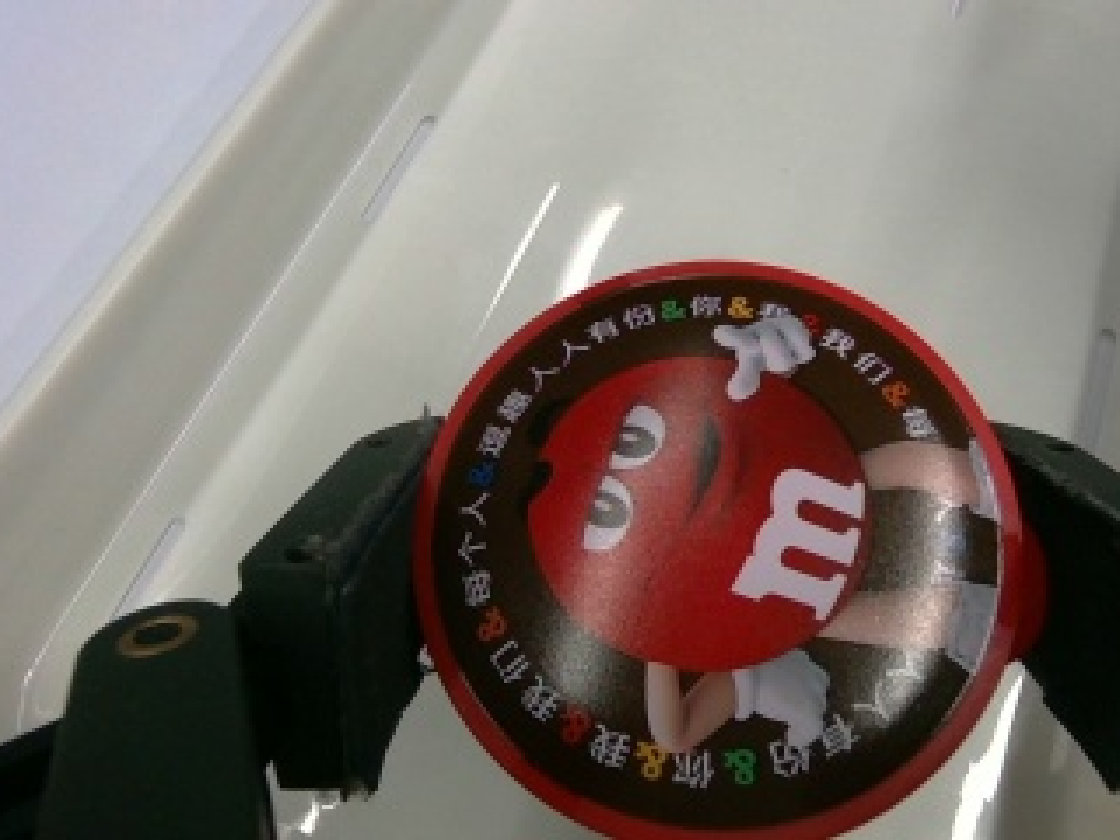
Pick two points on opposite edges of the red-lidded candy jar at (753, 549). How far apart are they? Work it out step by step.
Physical size ~ 5.7 cm
Opposite edges: (418, 549), (1020, 549)
Size in pixels = 1020 - 418 = 602 px
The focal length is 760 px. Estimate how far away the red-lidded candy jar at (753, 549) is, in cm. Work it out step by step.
Distance from the camera = focal length * physical size / size in pixels = 760 * 5.7 / 602 = 7.2 cm
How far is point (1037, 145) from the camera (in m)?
0.194
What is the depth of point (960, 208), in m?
0.188
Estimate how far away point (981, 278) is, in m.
0.181
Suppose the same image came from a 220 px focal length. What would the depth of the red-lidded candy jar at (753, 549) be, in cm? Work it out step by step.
Distance from the camera = focal length * physical size / size in pixels = 220 * 5.7 / 602 = 2.1 cm
